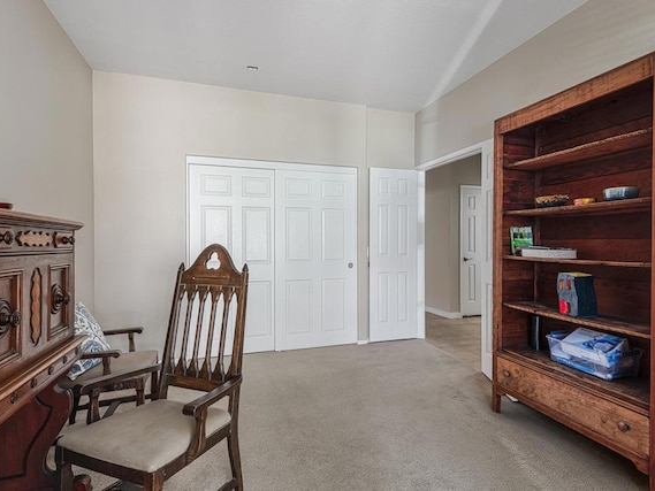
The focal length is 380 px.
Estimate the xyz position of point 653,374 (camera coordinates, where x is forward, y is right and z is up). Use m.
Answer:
(1.68, 1.51, -0.60)

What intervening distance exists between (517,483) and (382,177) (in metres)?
3.39

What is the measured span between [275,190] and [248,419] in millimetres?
2401

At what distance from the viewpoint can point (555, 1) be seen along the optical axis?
8.03 feet

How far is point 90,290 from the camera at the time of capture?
3.59 metres

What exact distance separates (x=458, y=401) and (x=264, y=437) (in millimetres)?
1462

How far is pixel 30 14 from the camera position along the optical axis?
2.39m

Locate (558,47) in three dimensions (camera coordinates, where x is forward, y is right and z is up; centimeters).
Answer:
(267, 168, 144)

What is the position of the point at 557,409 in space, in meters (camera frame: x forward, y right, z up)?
(2.18, 1.37, -0.97)

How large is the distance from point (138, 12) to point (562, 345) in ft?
11.9

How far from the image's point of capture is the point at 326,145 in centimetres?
439

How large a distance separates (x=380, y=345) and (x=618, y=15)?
11.8 feet

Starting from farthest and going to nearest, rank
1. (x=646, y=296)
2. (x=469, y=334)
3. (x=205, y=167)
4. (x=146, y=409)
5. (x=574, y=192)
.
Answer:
1. (x=469, y=334)
2. (x=205, y=167)
3. (x=574, y=192)
4. (x=646, y=296)
5. (x=146, y=409)

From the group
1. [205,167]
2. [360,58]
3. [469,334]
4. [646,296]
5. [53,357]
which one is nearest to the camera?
[53,357]

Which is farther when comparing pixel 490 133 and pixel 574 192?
pixel 490 133

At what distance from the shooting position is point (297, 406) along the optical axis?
2.85 metres

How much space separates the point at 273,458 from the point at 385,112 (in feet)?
12.8

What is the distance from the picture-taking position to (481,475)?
195cm

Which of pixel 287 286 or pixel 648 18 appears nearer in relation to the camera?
pixel 648 18

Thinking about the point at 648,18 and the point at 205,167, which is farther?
the point at 205,167

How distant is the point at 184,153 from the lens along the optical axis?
3941 millimetres

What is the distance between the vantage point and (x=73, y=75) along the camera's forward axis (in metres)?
3.16

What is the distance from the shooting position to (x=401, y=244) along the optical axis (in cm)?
464
